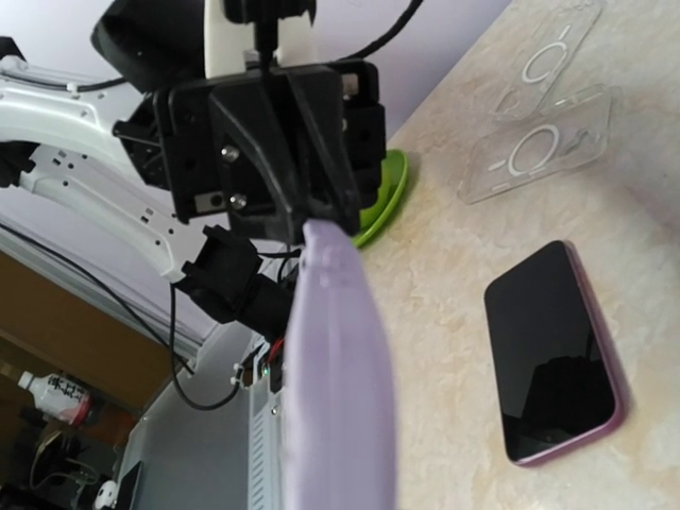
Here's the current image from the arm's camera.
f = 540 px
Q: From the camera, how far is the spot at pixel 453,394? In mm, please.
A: 364
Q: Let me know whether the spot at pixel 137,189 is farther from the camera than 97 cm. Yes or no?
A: No
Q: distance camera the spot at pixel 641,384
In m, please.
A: 0.252
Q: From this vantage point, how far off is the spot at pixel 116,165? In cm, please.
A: 37.9
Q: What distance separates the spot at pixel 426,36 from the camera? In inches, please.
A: 27.9
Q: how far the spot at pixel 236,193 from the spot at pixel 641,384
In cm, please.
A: 22.0
